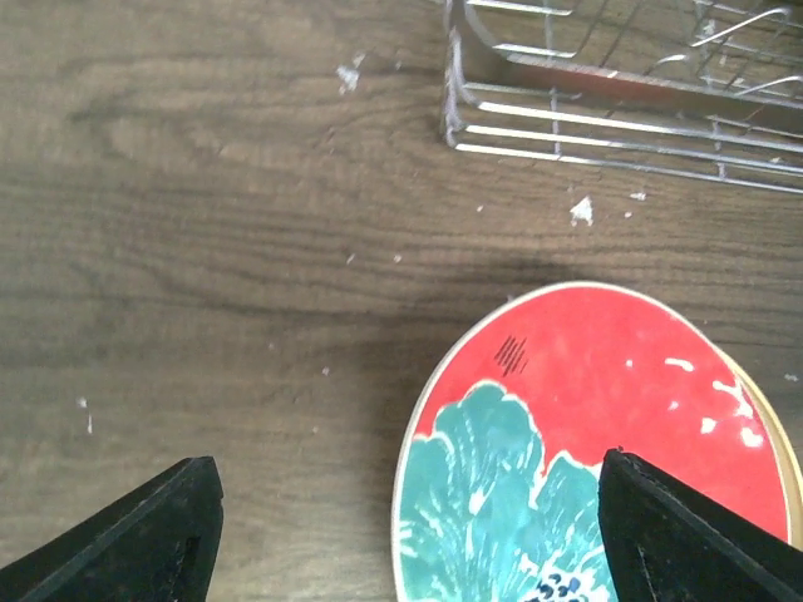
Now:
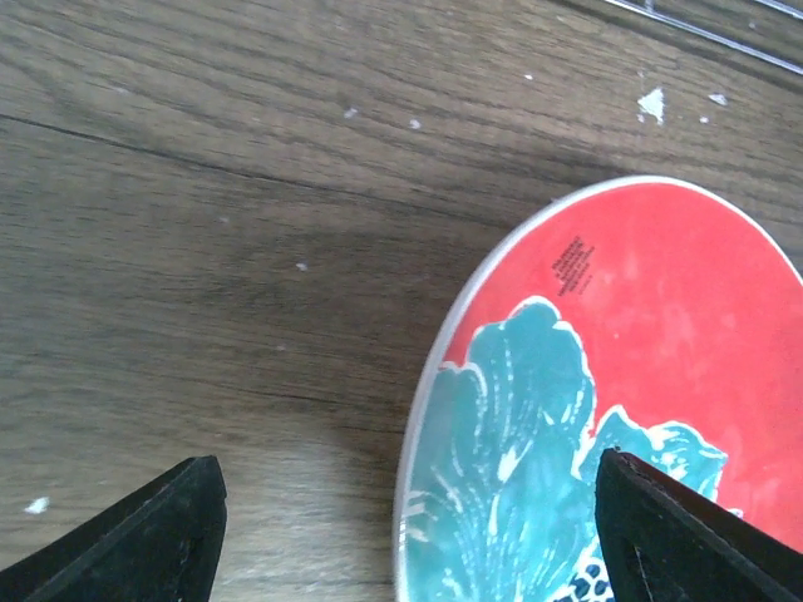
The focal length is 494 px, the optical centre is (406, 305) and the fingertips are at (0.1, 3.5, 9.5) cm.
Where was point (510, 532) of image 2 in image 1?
[483, 550]
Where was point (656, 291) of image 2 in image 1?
[585, 363]
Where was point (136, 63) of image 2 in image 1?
[208, 250]
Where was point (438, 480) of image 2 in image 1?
[421, 514]
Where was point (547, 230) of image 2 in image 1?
[487, 332]
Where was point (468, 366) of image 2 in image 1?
[436, 435]
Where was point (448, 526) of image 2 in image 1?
[432, 546]
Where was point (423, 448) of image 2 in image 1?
[407, 493]
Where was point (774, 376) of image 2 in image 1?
[698, 416]
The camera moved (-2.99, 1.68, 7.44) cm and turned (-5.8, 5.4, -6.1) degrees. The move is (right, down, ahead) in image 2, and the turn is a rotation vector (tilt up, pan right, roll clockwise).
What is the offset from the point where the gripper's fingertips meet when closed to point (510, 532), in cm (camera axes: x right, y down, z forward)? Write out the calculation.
Same point in image 1: (483, 550)
Lens distortion: small
With the camera's turn undone = (483, 550) rotated by (5.8, -5.4, 6.1) degrees = (411, 493)
Parallax in x = 411 − 510 = -99 px
Pixels from centre = 411 − 406 = 5 px
Depth = (focal length × move right − pixels from centre × move ahead) ÷ parallax = (494 × (-2.99) − 5 × 7.44) ÷ (-99) = (-1477.06 − 37.2) ÷ (-99) = -1514.26 ÷ (-99) = 15.3 cm
Right of the camera = (x − centre x) × depth ÷ focal length = (510 − 406) × 15.3 ÷ 494 = 3.2 cm
Down from the camera = (y − centre y) × depth ÷ focal length = (532 − 305) × 15.3 ÷ 494 = 7.0 cm
From the fingertips = (right, down, depth) − fingertips = (3.2, 7.0, 15.3) − (0.1, 3.5, 9.5) = (3.1, 3.5, 5.8) cm
Between the fingers? no
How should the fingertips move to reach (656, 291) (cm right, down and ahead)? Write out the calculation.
Same point in image 1: (585, 363)
Lens distortion: small
With the camera's turn undone = (585, 363) rotated by (5.8, -5.4, 6.1) degrees = (528, 327)
Parallax in x = 528 − 656 = -128 px
Pixels from centre = 528 − 406 = 122 px
Depth = (focal length × move right − pixels from centre × move ahead) ÷ parallax = (494 × (-2.99) − 122 × 7.44) ÷ (-128) = (-1477.06 − 907.68) ÷ (-128) = -2384.74 ÷ (-128) = 18.6 cm
Right of the camera = (x − centre x) × depth ÷ focal length = (656 − 406) × 18.6 ÷ 494 = 9.4 cm
Down from the camera = (y − centre y) × depth ÷ focal length = (291 − 305) × 18.6 ÷ 494 = -0.5 cm
From the fingertips = (right, down, depth) − fingertips = (9.4, -0.5, 18.6) − (0.1, 3.5, 9.5) = (9.3, -4.0, 9.1) cm
Between the fingers? no
